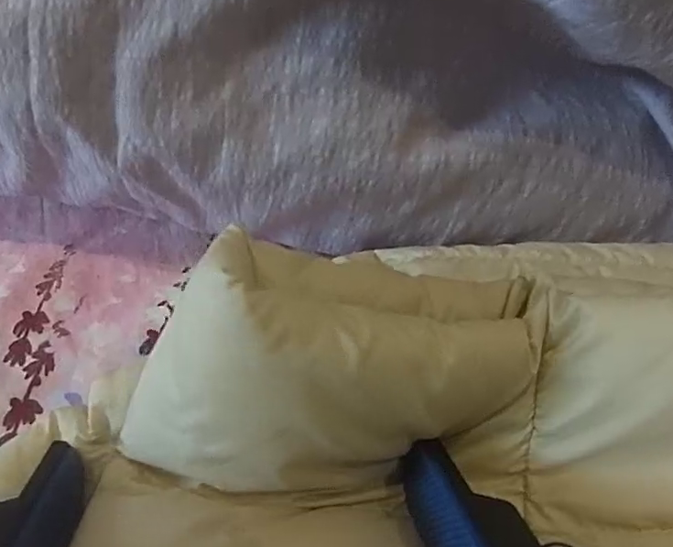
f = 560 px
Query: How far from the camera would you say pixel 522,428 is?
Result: 4.2 inches.
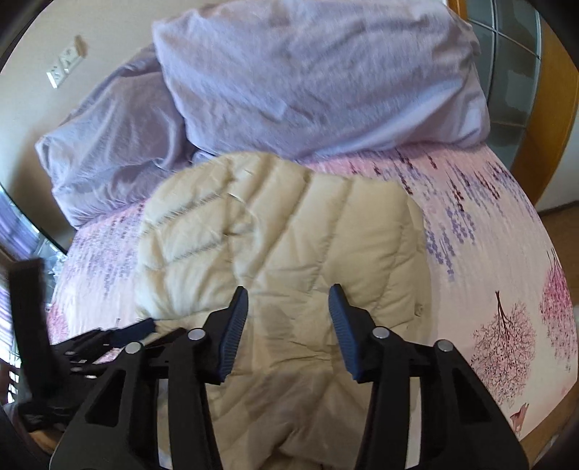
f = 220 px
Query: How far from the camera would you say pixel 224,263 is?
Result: 6.2 inches.
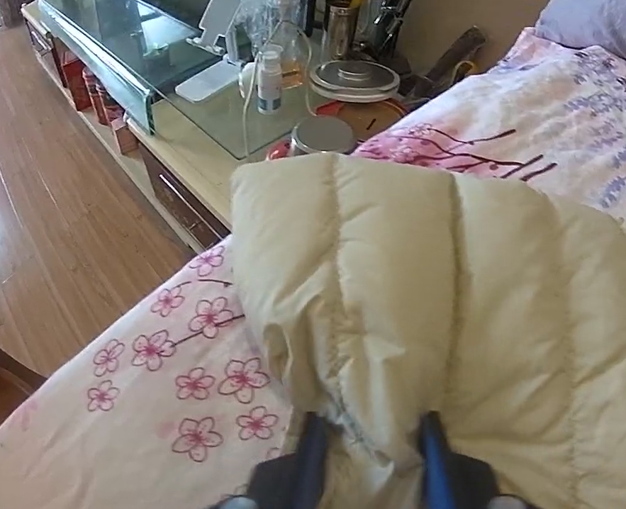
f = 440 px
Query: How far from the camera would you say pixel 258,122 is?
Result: 24.7 inches.
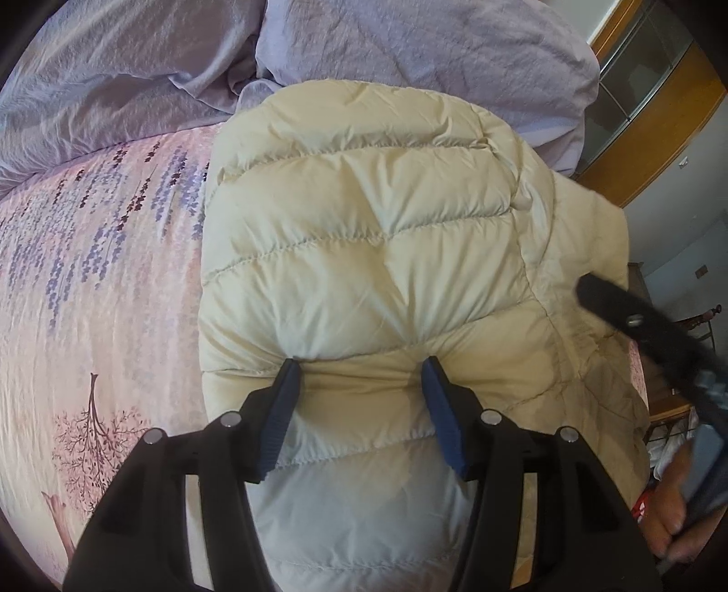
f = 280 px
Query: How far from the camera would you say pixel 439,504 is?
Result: 3.7 inches.
